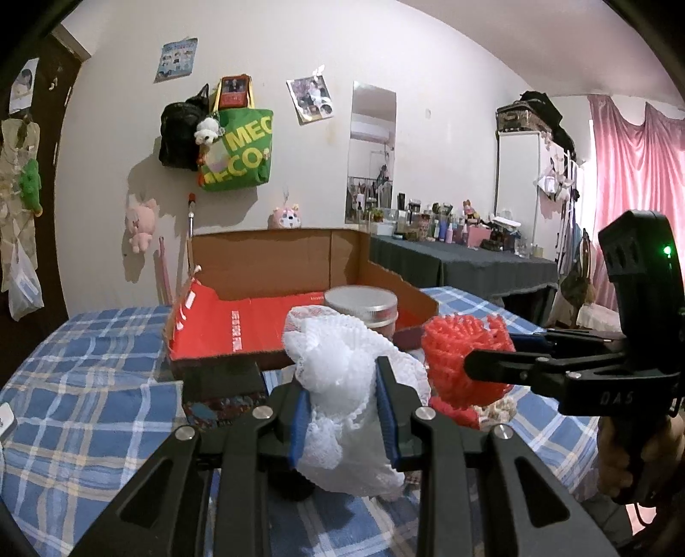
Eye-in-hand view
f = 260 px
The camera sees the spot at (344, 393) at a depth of 0.097 m.
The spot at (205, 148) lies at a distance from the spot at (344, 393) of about 1.189 m.
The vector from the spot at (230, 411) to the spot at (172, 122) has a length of 1.159 m.
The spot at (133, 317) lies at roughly 0.392 m from the camera.
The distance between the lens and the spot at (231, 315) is 0.435 m.
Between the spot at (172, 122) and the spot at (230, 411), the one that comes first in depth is the spot at (230, 411).
